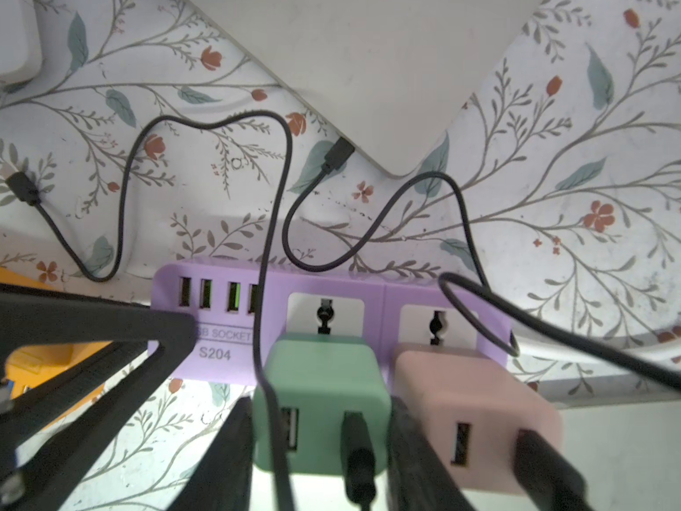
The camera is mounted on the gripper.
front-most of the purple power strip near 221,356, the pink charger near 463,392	the pink charger
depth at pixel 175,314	4.5 in
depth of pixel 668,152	6.6 in
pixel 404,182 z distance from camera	6.3 in
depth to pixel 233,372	5.1 in
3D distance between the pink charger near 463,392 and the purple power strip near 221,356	3.8 in
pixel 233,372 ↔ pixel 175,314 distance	1.4 in
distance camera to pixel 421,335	5.5 in
